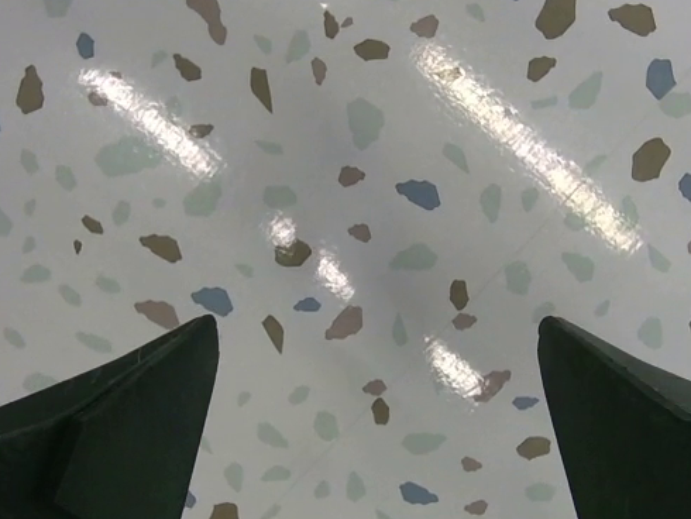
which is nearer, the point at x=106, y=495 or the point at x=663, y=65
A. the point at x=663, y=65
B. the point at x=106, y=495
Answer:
B.
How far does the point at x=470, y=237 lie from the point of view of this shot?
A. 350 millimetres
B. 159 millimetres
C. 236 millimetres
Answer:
C.
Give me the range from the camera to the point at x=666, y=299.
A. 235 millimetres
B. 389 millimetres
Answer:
A.
